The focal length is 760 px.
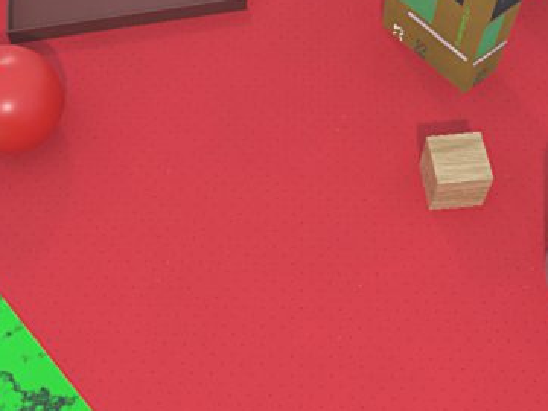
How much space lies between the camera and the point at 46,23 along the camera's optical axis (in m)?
0.649

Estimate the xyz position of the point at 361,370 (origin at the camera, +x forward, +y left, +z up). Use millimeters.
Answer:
(505, -57, -107)

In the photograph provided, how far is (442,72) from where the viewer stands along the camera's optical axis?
0.614 metres

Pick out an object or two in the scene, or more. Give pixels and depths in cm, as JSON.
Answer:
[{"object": "cube", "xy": [455, 171], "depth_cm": 52.9}]

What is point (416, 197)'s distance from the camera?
1.852 ft

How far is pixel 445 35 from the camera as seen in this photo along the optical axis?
1.906ft

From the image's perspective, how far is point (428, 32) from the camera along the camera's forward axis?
0.596m

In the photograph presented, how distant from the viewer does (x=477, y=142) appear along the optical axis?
0.540m

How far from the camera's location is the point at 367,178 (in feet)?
1.878

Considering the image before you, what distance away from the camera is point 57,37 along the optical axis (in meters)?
0.644
